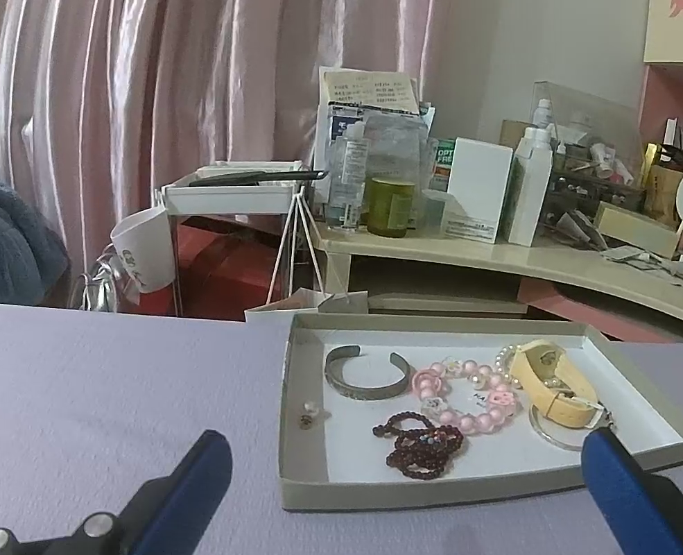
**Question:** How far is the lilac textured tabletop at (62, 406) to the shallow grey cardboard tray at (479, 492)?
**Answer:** That's roughly 0.296 meters.

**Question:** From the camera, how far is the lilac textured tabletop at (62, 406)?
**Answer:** About 0.262 meters from the camera.

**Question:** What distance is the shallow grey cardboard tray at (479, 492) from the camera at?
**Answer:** About 0.203 meters from the camera.

